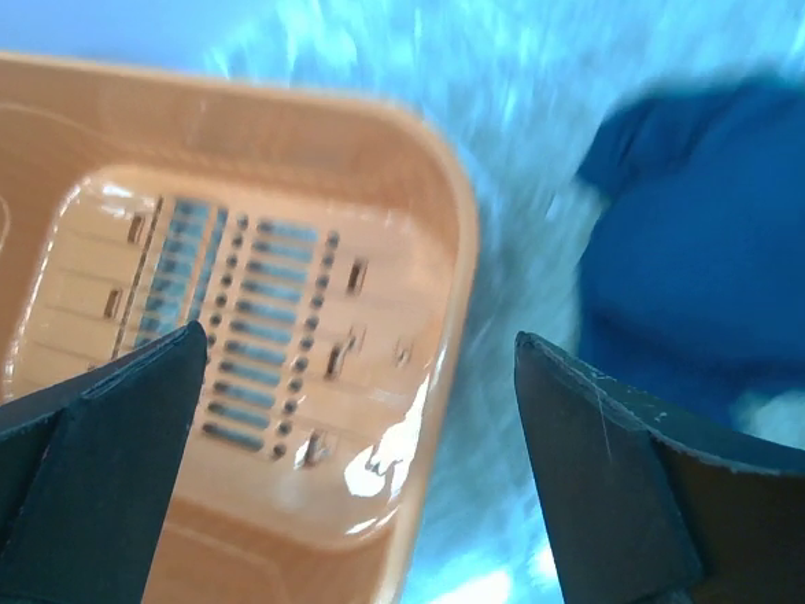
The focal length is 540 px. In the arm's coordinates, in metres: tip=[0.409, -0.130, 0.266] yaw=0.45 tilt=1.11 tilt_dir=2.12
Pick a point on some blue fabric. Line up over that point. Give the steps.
Blue fabric: at (700, 268)
Where the gripper would land: (442, 377)
Gap right in the picture ≈ 0.153 m
Gap up in the picture ≈ 0.058 m
Picture right, in the arm's axes = (cos(yaw), sin(yaw)) = (cos(0.45), sin(0.45)) = (0.900, 0.435)
Picture up, in the arm's axes = (-sin(yaw), cos(yaw)) = (-0.435, 0.900)
Move = gap right × picture right + gap up × picture up = 0.153 × (0.900, 0.435) + 0.058 × (-0.435, 0.900) = (0.112, 0.119) m
New position = tip + move = (0.409, -0.130) + (0.112, 0.119) = (0.521, -0.011) m
Length of the move = √(0.112² + 0.119²) = 0.163 m
Lined up before moving (within 0.02 m)? 0.163 ≥ 0.02, so no
